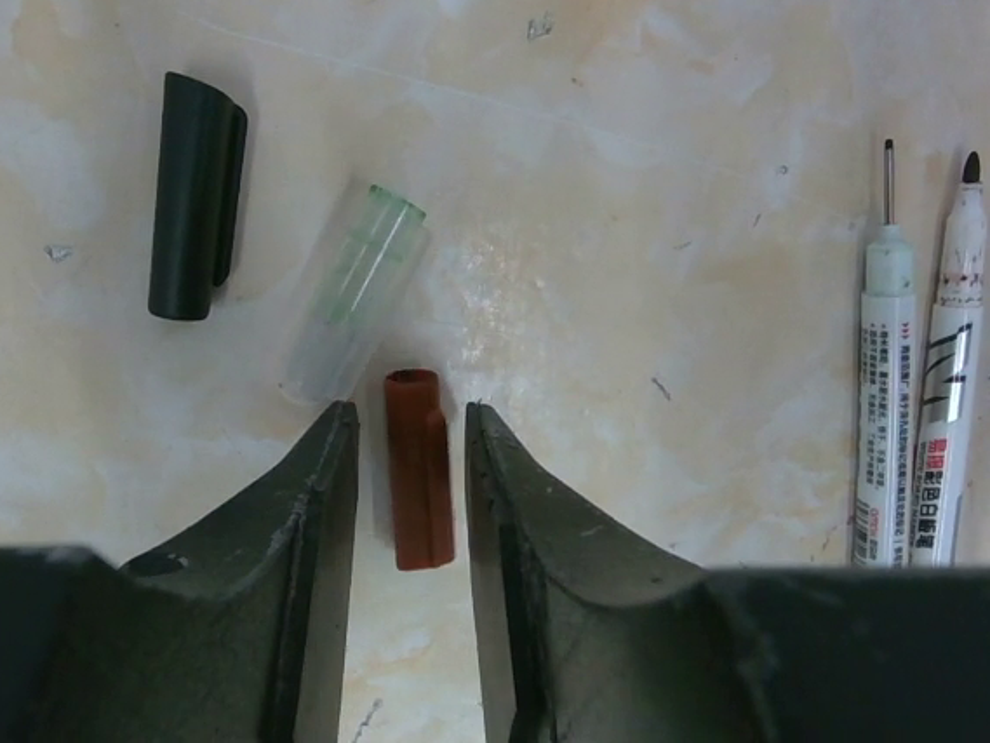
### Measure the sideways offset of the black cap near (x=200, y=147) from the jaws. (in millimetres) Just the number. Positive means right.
-36

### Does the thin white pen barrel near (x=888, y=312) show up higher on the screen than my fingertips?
yes

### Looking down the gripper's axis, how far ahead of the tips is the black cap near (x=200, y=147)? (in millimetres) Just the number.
24

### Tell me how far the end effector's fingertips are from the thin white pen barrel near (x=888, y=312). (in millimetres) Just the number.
115

